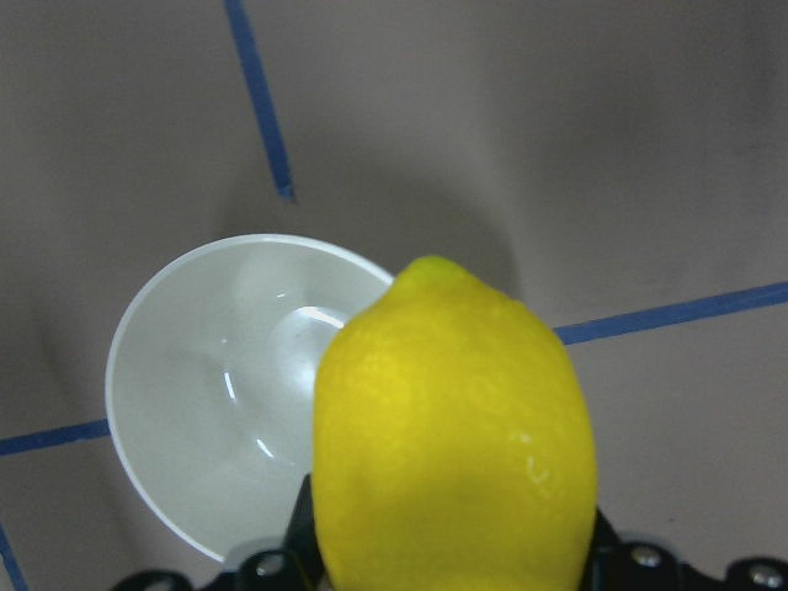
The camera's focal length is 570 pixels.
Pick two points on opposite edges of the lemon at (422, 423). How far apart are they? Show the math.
Real size ≈ 6.3 cm
Opposite edges: (314, 423), (590, 423)
Size in the image = 590 − 314 = 276 px
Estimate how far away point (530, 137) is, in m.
0.26
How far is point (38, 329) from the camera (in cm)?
31.5
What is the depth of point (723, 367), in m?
0.28
